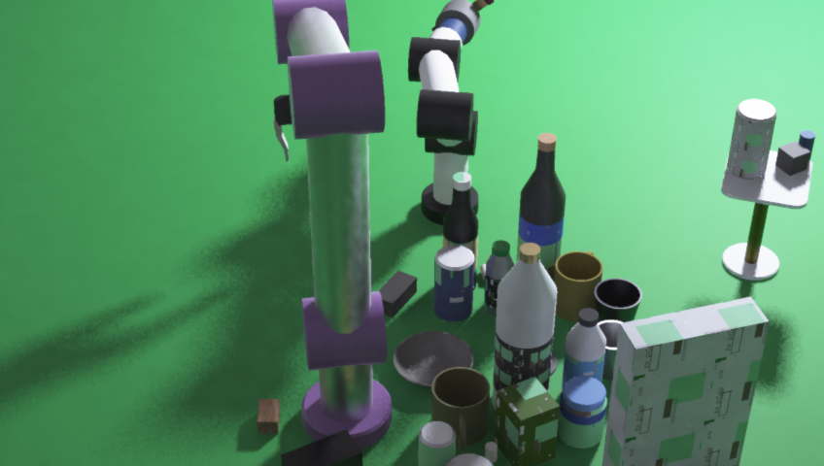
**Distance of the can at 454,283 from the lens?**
roughly 2.34 metres

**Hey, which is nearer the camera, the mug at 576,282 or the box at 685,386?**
the box

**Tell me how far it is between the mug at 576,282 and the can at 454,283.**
roughly 0.20 metres

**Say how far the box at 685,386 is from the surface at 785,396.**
roughly 0.34 metres

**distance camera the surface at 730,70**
roughly 3.04 metres

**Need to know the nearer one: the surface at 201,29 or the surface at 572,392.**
the surface at 572,392

